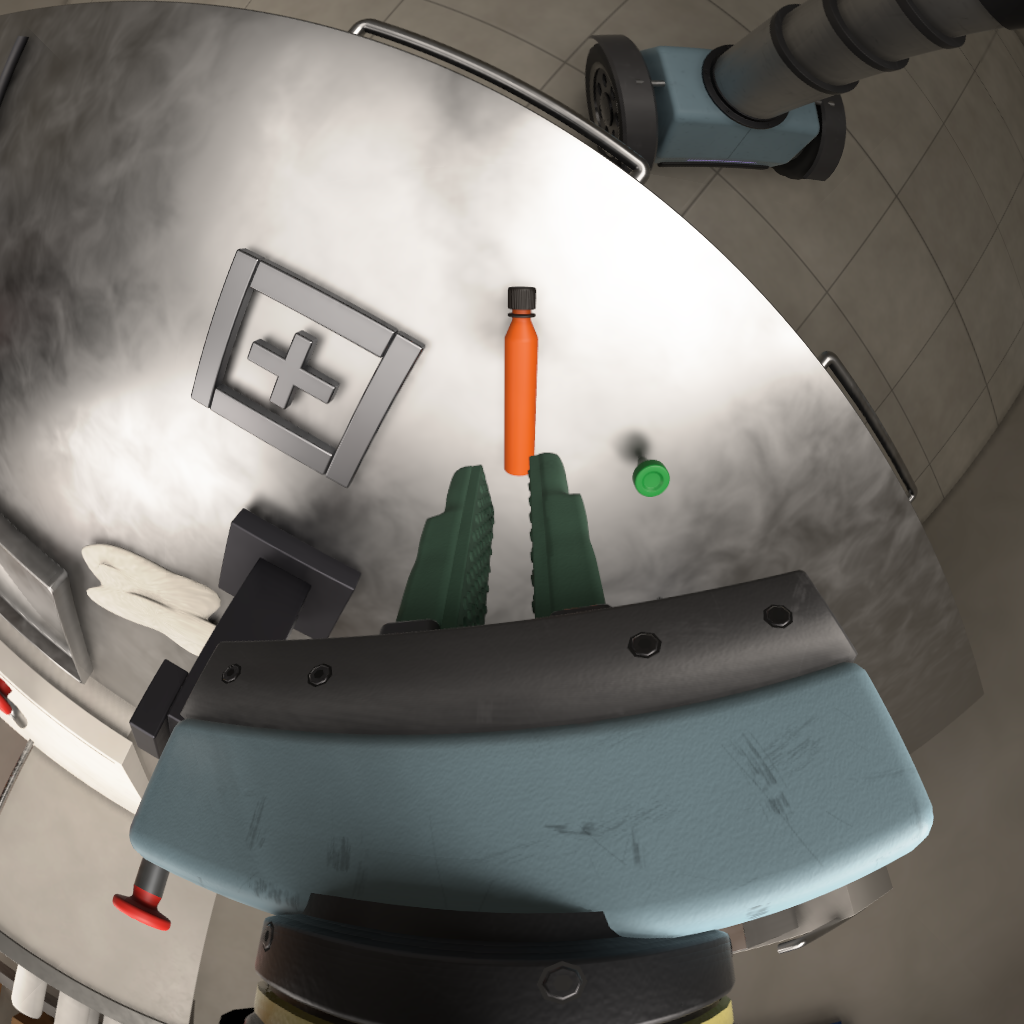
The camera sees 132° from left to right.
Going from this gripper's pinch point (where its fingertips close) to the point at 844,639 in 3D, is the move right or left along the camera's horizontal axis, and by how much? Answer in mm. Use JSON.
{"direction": "right", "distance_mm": 47}

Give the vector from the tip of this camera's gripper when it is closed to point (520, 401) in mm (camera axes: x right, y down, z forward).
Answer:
(6, -63, 132)

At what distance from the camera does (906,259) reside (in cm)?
88.8

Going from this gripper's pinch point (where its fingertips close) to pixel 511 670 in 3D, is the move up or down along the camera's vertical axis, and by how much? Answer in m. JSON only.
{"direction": "down", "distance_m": 0.031}

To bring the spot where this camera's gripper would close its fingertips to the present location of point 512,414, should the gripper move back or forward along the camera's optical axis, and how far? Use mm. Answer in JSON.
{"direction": "forward", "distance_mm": 139}

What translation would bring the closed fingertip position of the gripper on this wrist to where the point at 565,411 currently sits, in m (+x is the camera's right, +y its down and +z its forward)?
(0.039, -0.063, 0.158)

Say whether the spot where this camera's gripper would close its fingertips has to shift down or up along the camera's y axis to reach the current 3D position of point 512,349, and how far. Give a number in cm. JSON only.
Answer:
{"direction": "up", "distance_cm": 9.3}

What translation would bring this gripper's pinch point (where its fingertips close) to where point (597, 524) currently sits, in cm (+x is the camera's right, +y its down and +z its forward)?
(7.1, 2.0, 21.2)

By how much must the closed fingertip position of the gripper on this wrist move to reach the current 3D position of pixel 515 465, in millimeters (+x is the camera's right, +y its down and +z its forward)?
(3, -23, 158)

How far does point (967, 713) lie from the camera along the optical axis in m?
0.91

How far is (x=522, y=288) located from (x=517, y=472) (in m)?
0.13

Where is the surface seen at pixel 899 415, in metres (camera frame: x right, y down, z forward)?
(1.471, -0.366, 1.199)

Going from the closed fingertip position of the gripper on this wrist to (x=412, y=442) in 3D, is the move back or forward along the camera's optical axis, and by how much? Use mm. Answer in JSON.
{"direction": "forward", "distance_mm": 173}

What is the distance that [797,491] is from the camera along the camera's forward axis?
34.3cm

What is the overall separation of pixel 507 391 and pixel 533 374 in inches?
0.82

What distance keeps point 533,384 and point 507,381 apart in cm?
1.7

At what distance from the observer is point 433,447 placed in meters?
0.33

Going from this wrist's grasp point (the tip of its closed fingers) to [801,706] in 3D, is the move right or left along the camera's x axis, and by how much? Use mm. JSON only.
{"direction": "right", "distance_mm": 35}

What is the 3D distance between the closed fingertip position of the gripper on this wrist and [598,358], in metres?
0.18

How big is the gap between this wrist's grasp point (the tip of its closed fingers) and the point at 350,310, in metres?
0.20
